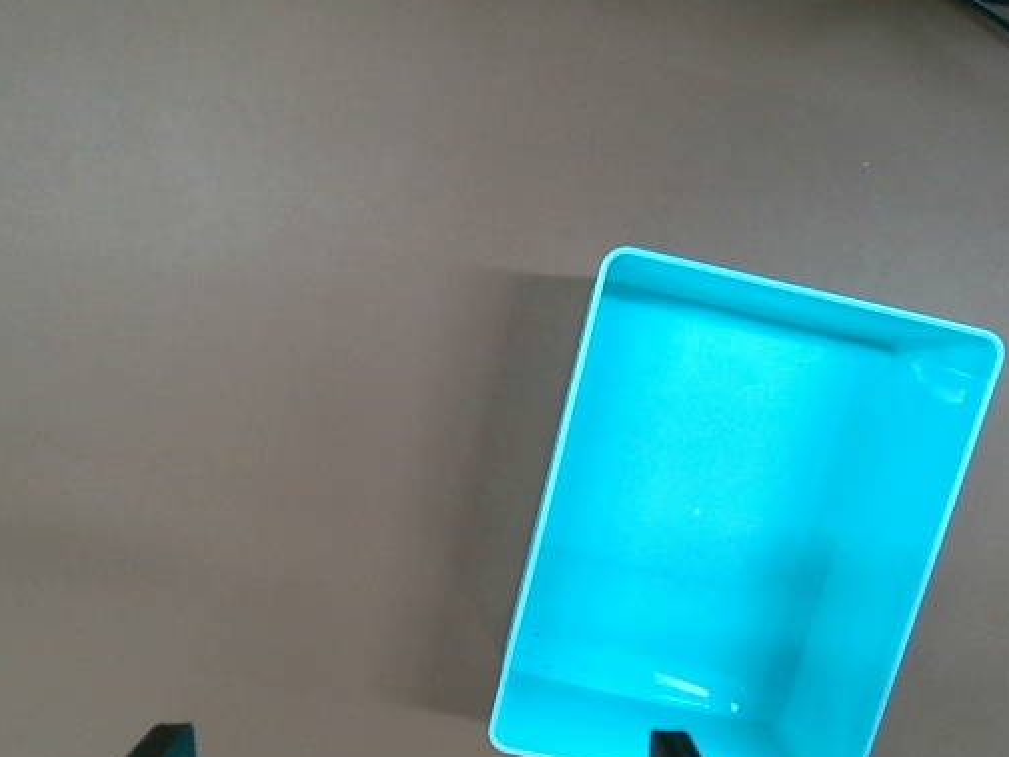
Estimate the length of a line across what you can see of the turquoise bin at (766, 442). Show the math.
Physical span: about 25.1 cm
Edges: (546, 492), (926, 585)
Apparent span = sqrt((926 - 546)^2 + (585 - 492)^2) = 391 px
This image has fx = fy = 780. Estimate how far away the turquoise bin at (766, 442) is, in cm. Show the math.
Distance from the camera = focal length * physical span / apparent span = 780 * 25.1 / 391 = 50.1 cm
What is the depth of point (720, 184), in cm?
52.9
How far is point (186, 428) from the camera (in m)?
0.565
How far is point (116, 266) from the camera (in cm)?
54.7
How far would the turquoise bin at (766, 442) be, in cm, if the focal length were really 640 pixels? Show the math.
Distance from the camera = focal length * physical span / apparent span = 640 * 25.1 / 391 = 41.1 cm
